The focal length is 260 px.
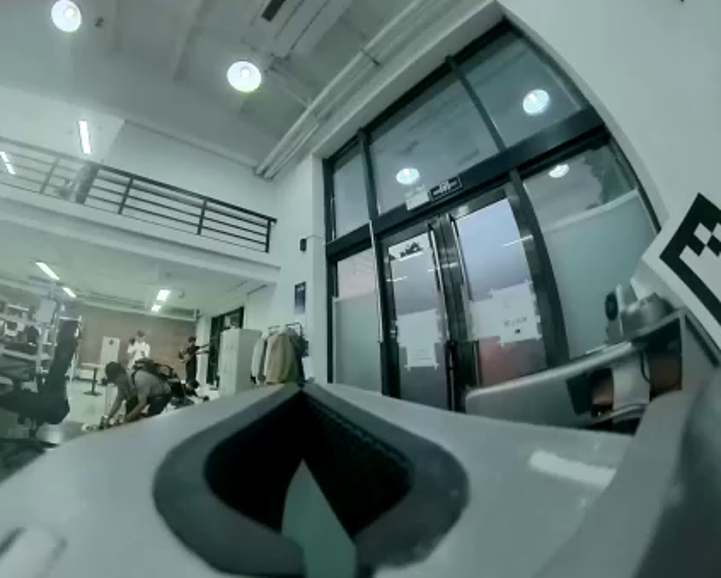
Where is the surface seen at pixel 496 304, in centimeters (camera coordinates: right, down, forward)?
(112.2, 14.0, 210.2)

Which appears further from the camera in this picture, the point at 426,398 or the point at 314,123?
the point at 314,123

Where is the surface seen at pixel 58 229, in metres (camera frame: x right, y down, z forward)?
(-3.612, -0.626, 1.715)

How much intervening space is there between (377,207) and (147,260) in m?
3.294

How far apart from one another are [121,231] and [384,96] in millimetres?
4014

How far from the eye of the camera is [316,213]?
368.2 centimetres

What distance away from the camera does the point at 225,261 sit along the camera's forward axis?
11.299 feet

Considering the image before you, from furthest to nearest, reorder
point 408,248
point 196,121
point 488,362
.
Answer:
point 196,121
point 408,248
point 488,362

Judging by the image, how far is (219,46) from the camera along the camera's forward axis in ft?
8.570

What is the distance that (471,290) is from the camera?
7.428 ft

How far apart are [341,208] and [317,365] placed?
2276 mm

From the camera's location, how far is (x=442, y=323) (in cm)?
241.0

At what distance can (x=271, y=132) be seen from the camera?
14.356 feet

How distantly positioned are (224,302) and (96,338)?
370.1 centimetres

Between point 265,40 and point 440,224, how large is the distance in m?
3.429

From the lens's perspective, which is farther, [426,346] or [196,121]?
[196,121]

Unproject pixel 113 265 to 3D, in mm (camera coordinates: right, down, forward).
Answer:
(-3871, -275, 2875)

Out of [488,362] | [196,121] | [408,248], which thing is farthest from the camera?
[196,121]

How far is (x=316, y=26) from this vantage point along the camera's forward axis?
7.686ft

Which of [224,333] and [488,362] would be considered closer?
[488,362]

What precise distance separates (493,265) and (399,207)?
1188mm

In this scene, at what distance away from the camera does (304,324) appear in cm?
333.7

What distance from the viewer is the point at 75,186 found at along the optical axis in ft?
6.555
